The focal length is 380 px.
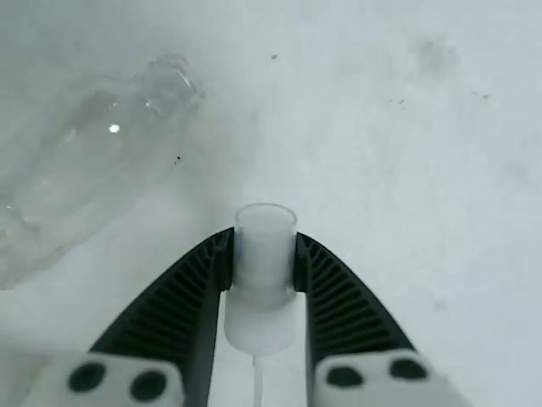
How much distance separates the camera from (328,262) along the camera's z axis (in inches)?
4.73

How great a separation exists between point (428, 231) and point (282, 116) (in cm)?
9.1

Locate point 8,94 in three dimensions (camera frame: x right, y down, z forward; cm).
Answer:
(-11.6, -4.7, 16.3)

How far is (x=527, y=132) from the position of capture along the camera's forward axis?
0.168m

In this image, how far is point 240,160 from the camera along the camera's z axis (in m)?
0.175

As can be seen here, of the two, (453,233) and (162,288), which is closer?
(162,288)

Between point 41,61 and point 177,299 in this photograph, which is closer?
point 177,299

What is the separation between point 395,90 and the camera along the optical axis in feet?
0.530

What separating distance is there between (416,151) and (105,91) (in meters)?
0.138

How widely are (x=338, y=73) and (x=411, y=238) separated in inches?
3.46

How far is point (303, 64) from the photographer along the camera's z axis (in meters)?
0.158

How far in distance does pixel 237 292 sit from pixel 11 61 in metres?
0.134

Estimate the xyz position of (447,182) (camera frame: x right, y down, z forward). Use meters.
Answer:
(0.078, -0.010, 0.178)

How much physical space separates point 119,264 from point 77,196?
40 millimetres

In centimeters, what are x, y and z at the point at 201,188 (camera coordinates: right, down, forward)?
(-3.7, -0.7, 18.0)

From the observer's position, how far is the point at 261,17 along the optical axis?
0.151m

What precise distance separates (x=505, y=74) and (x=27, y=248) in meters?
0.236

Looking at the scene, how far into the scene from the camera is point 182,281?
10.9 centimetres

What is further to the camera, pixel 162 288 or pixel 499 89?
pixel 499 89

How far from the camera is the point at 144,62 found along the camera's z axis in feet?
0.520

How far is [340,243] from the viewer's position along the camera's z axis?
19.1 centimetres
